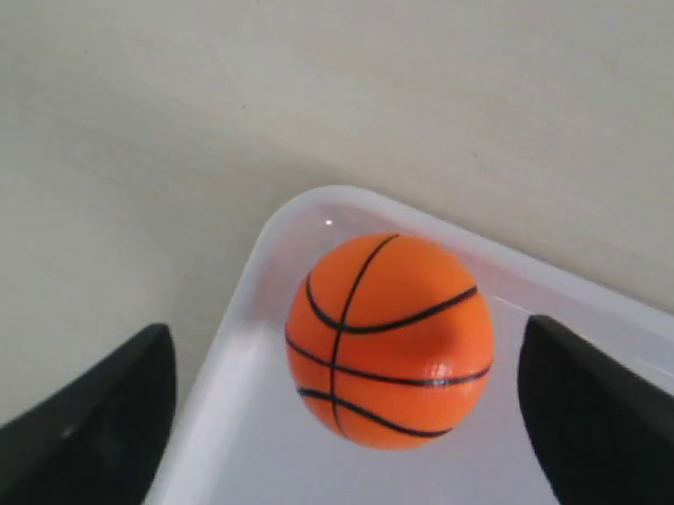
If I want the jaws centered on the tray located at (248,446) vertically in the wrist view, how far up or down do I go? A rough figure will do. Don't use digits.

down: eight centimetres

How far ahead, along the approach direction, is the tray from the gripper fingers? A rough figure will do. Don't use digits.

six centimetres

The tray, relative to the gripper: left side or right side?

left

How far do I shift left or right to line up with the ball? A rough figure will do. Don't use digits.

right: one centimetre

